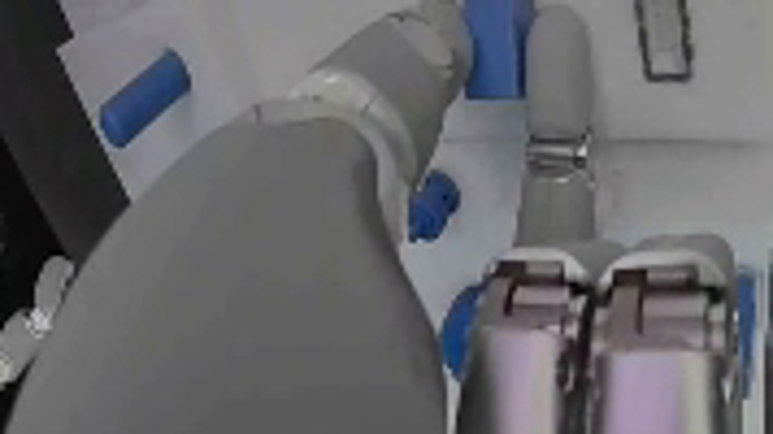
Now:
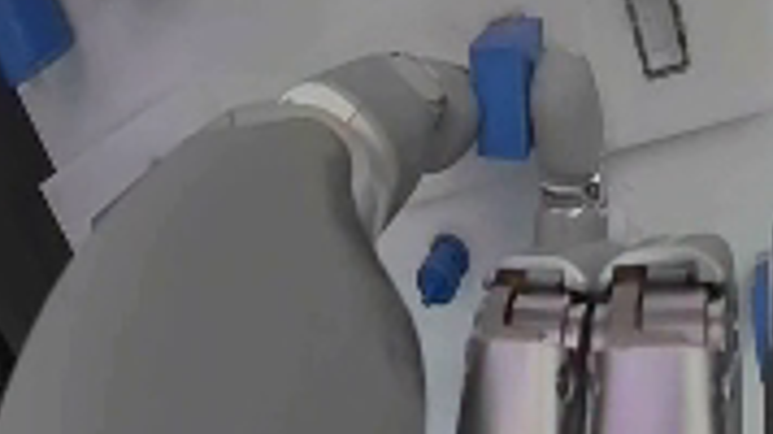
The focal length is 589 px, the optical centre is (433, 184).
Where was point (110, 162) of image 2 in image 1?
[126, 41]
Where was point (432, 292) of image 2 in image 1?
[419, 228]
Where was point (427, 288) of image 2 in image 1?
[415, 223]
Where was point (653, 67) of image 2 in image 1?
[655, 70]
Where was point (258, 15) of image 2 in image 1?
out of view
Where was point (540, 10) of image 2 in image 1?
out of view
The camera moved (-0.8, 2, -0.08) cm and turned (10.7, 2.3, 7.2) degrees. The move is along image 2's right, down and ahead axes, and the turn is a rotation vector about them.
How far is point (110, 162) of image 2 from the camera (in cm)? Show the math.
Same point in image 1: (126, 41)
Lens distortion: too large to triangulate
Estimated depth ≈ 23.7 cm
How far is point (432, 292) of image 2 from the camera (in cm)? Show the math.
Same point in image 1: (419, 228)
Lens distortion: too large to triangulate
Estimated depth ≈ 18.7 cm
